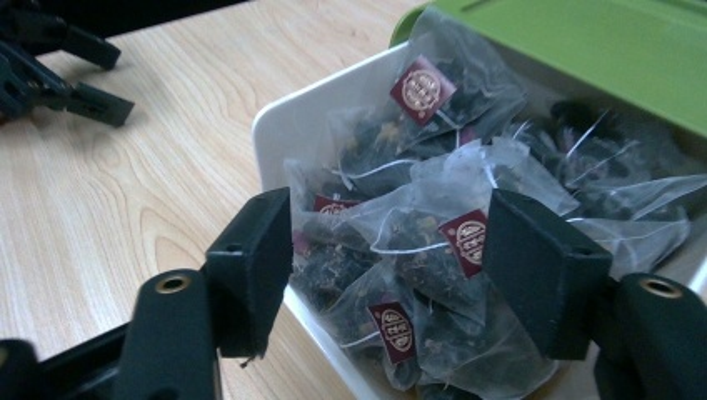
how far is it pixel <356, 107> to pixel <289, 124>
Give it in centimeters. 3.5
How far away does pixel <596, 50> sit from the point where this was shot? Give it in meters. 0.150
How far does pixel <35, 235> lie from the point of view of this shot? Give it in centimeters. 22.8
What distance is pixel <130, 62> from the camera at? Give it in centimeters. 35.8
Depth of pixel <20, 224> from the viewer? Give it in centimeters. 23.3
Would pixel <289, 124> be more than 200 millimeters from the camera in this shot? no
